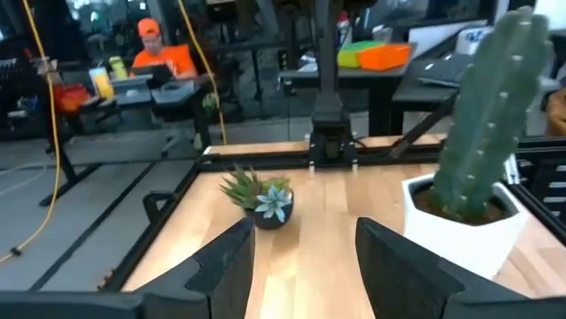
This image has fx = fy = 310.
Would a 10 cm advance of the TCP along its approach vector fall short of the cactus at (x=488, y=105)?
Yes.
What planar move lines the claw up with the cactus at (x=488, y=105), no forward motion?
Right: 21.3 cm, up: 1.5 cm.
